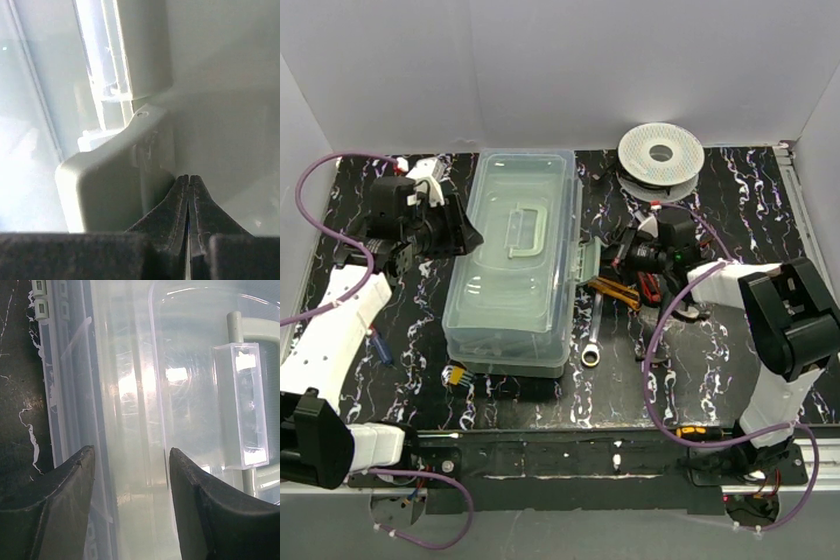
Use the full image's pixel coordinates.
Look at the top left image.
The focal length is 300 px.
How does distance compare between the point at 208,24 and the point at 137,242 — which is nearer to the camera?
the point at 137,242

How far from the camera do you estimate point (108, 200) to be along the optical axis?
0.108m

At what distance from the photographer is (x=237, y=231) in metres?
0.077

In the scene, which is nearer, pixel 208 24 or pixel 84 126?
pixel 208 24

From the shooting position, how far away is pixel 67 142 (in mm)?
162

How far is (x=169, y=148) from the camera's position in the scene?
0.134 meters

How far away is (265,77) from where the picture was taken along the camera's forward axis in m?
0.151

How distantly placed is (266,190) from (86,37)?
5.88 inches

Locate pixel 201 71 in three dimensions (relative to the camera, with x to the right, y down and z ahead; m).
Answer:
(0.029, -0.032, 0.138)

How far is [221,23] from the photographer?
131mm

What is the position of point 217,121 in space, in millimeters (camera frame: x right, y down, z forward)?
(40, -9, 153)

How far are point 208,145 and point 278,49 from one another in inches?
2.43

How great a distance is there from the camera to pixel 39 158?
164 mm

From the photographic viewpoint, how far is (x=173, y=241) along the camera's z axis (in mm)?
72

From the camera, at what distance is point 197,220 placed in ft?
0.282

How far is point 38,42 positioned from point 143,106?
53mm

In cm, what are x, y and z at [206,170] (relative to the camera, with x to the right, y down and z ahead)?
(3.7, 1.7, 16.3)

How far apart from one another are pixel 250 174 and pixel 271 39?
83mm

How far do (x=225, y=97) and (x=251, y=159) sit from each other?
0.163ft

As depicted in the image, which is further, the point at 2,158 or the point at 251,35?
the point at 2,158

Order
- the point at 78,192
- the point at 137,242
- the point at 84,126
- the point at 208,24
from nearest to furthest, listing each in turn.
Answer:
the point at 137,242 → the point at 78,192 → the point at 208,24 → the point at 84,126

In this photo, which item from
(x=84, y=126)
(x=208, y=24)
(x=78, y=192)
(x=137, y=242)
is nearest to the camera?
(x=137, y=242)
